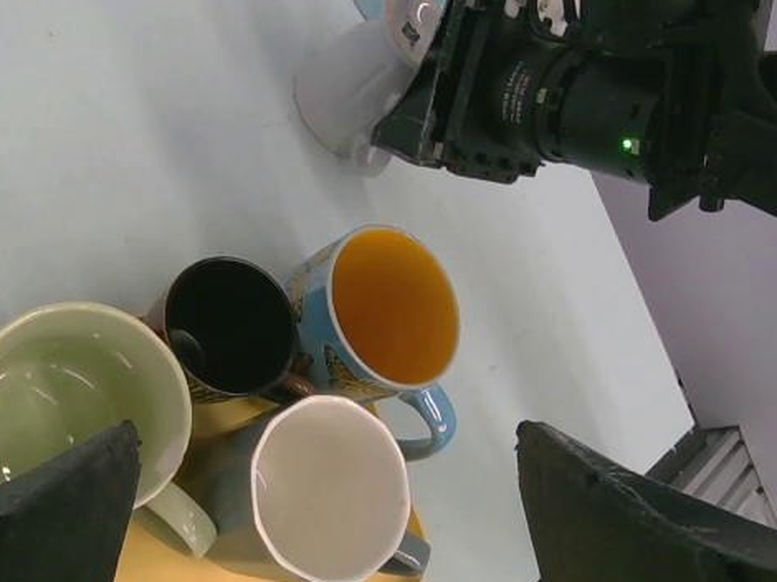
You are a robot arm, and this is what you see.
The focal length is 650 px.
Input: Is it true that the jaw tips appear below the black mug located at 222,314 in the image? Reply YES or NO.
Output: YES
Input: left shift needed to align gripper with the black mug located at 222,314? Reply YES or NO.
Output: YES
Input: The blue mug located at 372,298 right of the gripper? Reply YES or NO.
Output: YES
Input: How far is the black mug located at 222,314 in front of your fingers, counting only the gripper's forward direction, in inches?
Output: 5.7 inches
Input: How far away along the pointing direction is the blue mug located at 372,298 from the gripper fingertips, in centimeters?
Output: 17.7 centimeters
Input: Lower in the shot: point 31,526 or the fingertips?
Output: point 31,526
